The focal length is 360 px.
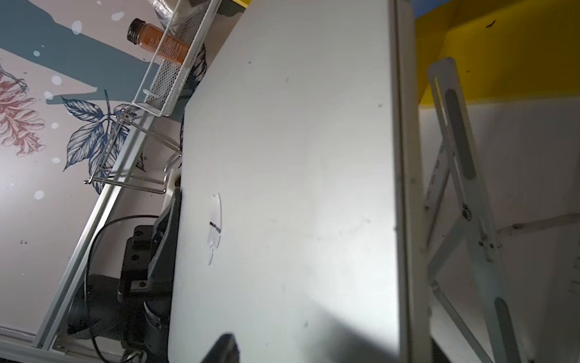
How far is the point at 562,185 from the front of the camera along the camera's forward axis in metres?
0.24

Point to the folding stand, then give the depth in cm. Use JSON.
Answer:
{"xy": [472, 219], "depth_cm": 19.6}

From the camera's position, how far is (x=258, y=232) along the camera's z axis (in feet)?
0.48

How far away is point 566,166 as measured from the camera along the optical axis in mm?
237

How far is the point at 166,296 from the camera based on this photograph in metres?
0.34

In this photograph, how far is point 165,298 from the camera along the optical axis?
13.29 inches

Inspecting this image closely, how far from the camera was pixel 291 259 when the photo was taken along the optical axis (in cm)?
12.0

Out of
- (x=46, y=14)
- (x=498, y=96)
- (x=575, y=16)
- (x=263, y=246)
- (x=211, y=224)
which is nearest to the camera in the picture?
(x=263, y=246)

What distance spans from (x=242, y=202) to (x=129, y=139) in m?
0.64

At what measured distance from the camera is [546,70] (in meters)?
0.27

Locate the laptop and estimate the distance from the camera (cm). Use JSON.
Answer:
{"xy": [295, 164], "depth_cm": 12.1}

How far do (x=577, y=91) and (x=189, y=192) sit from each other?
304 mm

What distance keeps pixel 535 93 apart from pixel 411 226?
11.03 inches

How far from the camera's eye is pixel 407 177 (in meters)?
0.08

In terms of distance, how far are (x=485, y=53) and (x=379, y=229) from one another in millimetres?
354

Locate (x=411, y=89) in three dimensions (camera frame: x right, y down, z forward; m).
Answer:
(0.029, -0.020, 0.080)

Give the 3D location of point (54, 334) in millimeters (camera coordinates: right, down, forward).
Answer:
(-459, 275, 774)

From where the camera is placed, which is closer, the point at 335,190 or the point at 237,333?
the point at 335,190

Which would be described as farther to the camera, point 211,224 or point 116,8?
point 116,8
